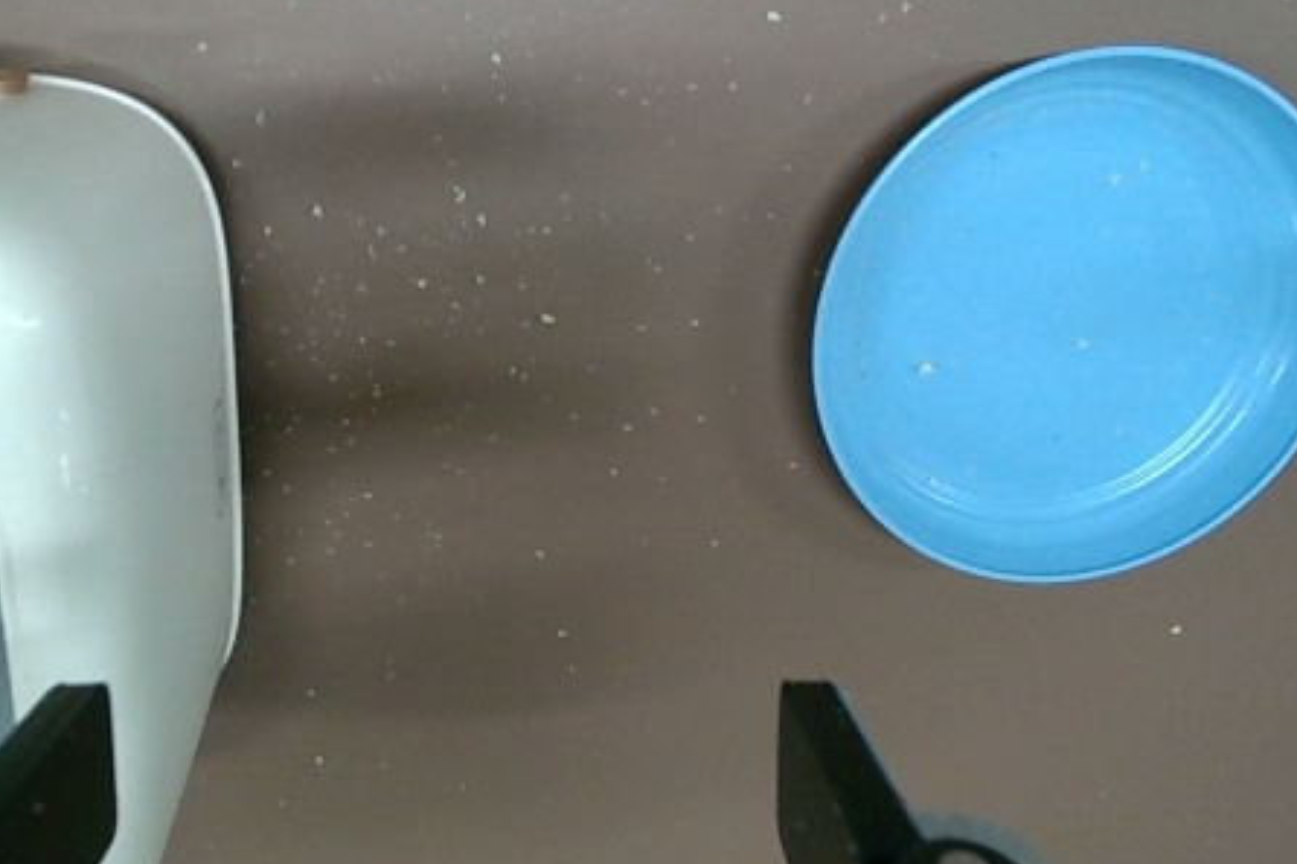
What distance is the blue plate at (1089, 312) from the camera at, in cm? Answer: It's 40.8 centimeters away.
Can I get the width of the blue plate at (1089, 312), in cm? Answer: roughly 19.6 centimeters
